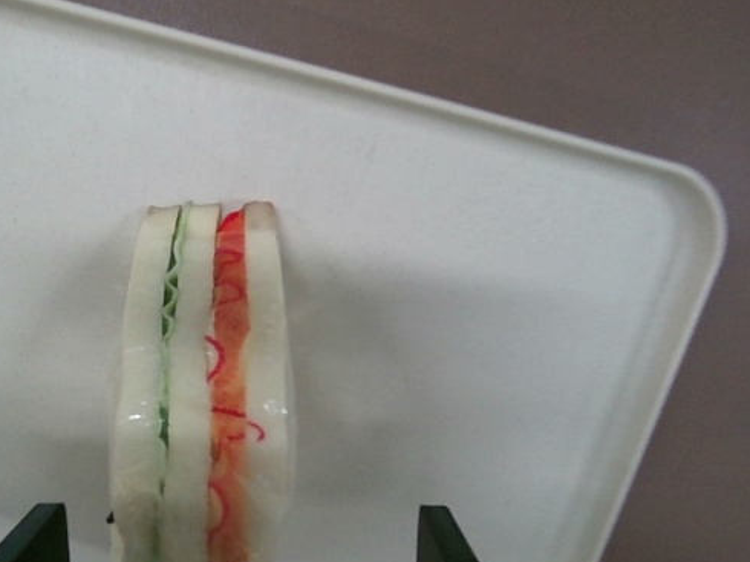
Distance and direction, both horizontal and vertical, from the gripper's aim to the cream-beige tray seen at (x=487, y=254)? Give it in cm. right: 8.9 and up: 6.7
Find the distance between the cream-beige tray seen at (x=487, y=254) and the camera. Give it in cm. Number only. 23.1
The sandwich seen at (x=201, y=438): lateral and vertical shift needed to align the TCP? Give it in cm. left: 1.1 and up: 2.4
